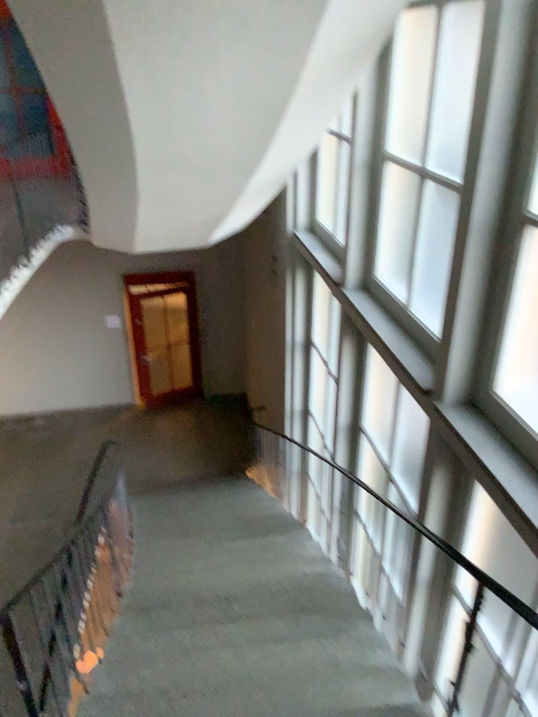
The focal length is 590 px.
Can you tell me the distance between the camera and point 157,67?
2391 mm

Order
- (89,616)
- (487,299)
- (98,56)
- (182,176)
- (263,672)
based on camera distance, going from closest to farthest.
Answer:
(98,56), (487,299), (89,616), (263,672), (182,176)

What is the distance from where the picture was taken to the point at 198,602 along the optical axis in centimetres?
418

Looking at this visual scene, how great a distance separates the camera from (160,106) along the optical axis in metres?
2.72

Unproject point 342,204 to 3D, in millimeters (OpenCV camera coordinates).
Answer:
(533, -1054, 4285)

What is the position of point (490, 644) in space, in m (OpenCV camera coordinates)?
(1.13, 1.50, 3.03)

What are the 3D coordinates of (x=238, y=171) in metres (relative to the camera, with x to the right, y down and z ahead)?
(-0.18, -1.12, 3.70)

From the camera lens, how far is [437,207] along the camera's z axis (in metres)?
3.34

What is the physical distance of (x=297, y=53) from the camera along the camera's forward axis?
236 cm

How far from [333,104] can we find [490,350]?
57.9 inches

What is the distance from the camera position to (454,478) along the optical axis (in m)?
3.12

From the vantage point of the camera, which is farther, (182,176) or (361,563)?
(361,563)

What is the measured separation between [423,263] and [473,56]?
1218 mm

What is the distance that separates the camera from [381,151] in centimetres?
398

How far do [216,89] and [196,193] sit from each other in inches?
59.5

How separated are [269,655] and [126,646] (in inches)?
34.8

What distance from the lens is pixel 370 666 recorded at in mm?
3129

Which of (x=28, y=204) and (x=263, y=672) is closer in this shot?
(x=263, y=672)

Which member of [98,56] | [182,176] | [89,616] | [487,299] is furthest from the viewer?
[182,176]

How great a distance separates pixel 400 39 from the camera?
10.8 ft

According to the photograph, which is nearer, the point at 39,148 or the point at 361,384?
the point at 39,148

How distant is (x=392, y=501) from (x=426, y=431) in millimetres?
1415

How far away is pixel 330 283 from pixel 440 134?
5.86 feet
